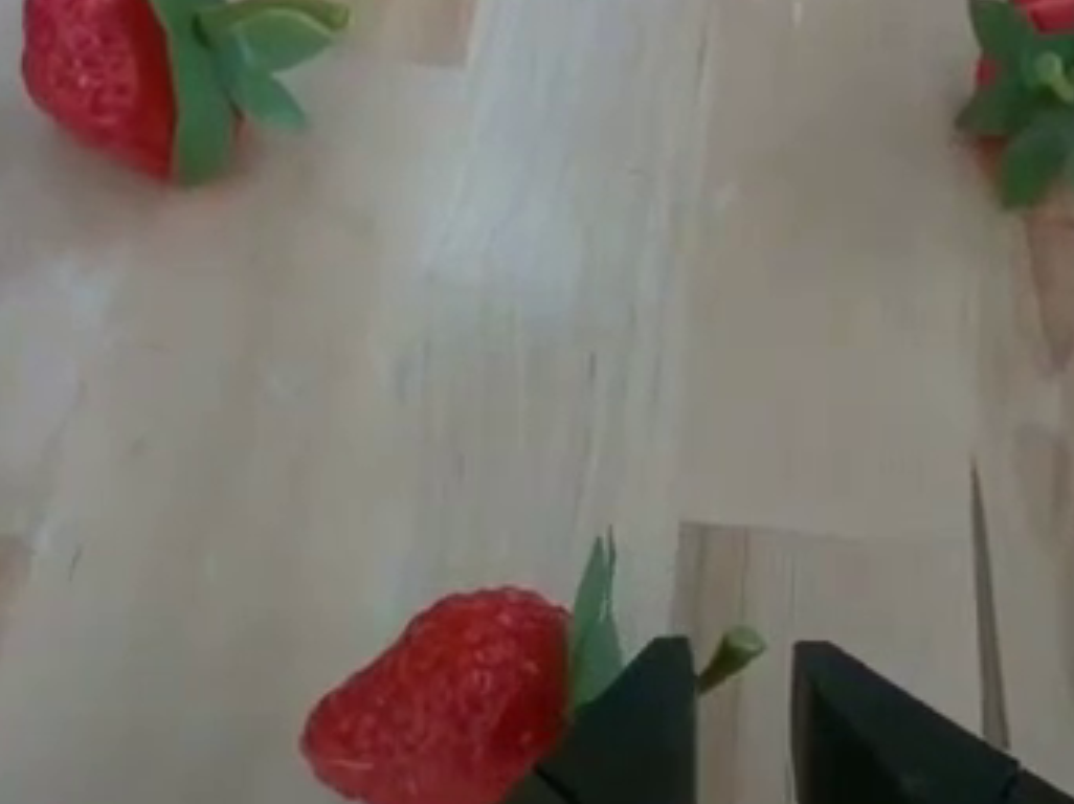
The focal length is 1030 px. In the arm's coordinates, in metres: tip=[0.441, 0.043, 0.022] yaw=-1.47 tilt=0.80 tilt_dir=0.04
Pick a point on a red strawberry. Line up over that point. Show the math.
Red strawberry: at (425, 717)
Going straight down, the gripper lands at: (741, 741)
Gap right in the picture ~ -0.038 m
Gap up in the picture ~ -0.002 m
Picture right, in the arm's axes = (cos(yaw), sin(yaw)) = (cos(-1.47), sin(-1.47)) = (0.101, -0.995)
Picture up, in the arm's axes = (-sin(yaw), cos(yaw)) = (0.995, 0.101)
Move = gap right * picture right + gap up * picture up = -0.038 * (0.101, -0.995) + (-0.002) * (0.995, 0.101) = (-0.006, 0.038) m
Target = tip + move = (0.441, 0.043) + (-0.006, 0.038) = (0.435, 0.081) m
Distance to move = sqrt((-0.006)**2 + 0.038**2) = 0.038 m
Already lined up (within 0.02 m)? 0.038 >= 0.02, so no
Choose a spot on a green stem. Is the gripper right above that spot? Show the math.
Green stem: at (733, 654)
Going straight down, the gripper lands at: (741, 741)
Gap right in the picture ~ -0.001 m
Gap up in the picture ~ 0.011 m
Picture right, in the arm's axes = (cos(yaw), sin(yaw)) = (cos(-1.47), sin(-1.47)) = (0.101, -0.995)
Picture up, in the arm's axes = (-sin(yaw), cos(yaw)) = (0.995, 0.101)
Move = gap right * picture right + gap up * picture up = -0.001 * (0.101, -0.995) + 0.011 * (0.995, 0.101) = (0.011, 0.002) m
Target = tip + move = (0.441, 0.043) + (0.011, 0.002) = (0.452, 0.045) m
Distance to move = sqrt(0.011**2 + 0.002**2) = 0.011 m
Lined up (within 0.02 m)? 0.011 < 0.02, so yes
